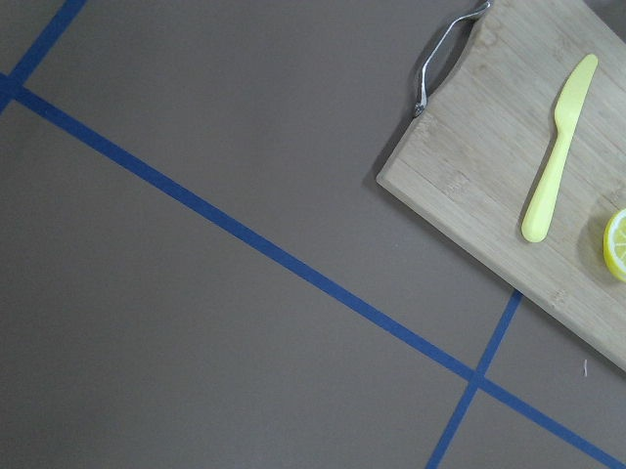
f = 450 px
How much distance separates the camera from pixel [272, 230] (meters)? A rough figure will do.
Pixel [272, 230] sits about 0.33m away.
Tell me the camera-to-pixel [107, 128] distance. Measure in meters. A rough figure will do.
Depth: 0.30m.
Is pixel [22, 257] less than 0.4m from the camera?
yes
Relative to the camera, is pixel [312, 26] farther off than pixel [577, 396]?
no
